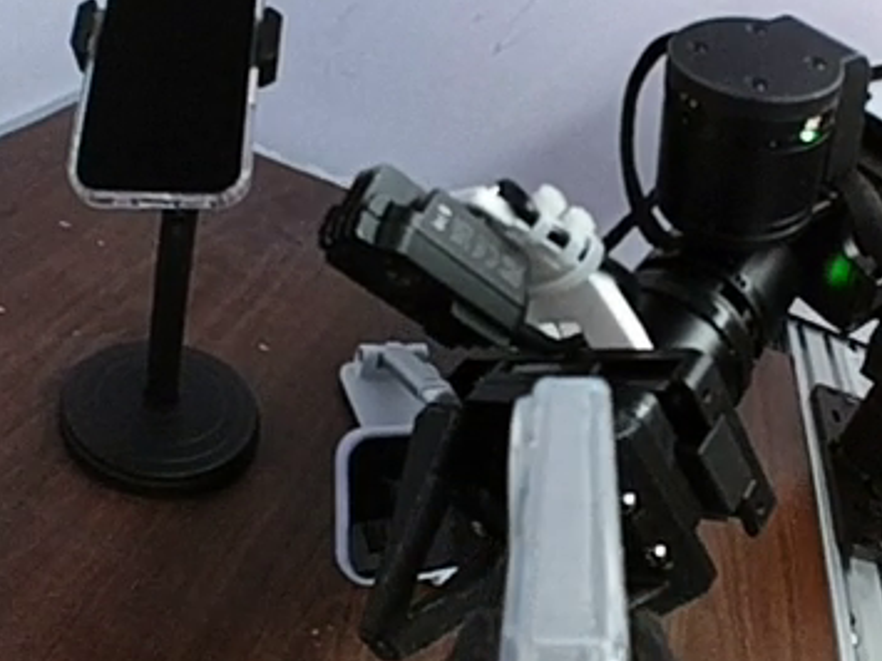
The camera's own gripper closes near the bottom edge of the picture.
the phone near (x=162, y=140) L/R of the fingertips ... Left
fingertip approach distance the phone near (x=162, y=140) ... 22.9 cm
